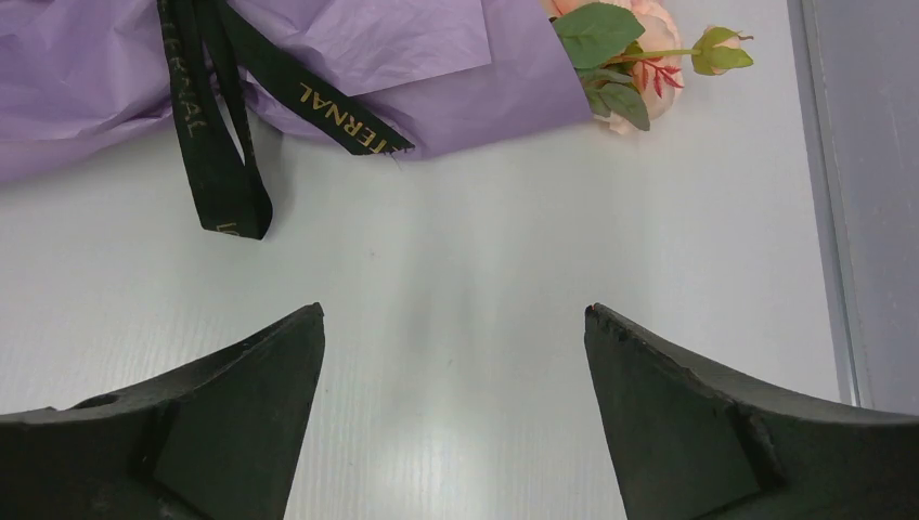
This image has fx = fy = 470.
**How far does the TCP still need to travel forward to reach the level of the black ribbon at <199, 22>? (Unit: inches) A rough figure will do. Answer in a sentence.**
The approach depth from the fingertips to the black ribbon at <199, 22> is about 5 inches.

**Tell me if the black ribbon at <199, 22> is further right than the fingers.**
Nope.

